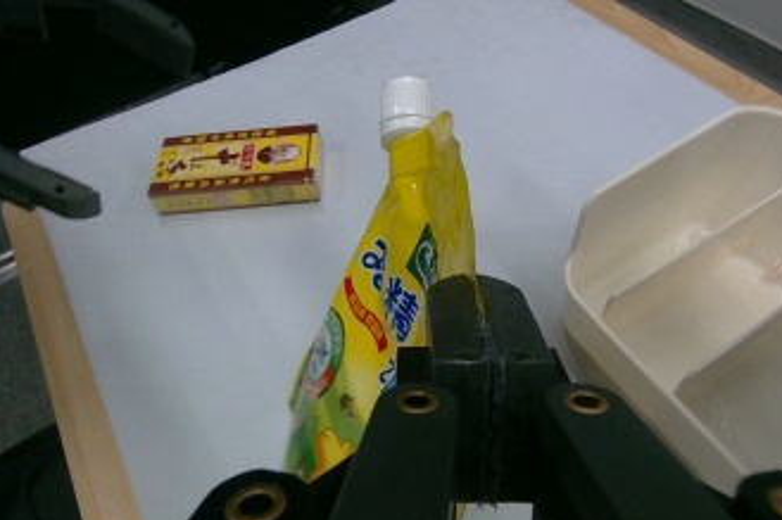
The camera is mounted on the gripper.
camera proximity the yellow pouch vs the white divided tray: yellow pouch
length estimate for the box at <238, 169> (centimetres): 12.3
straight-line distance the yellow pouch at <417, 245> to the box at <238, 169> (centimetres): 26.2
